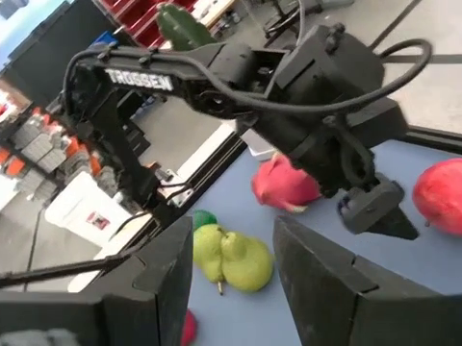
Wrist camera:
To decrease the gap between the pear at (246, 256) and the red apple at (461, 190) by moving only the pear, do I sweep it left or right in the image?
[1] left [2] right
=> [2] right
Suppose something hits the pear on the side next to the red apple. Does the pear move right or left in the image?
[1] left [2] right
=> [1] left
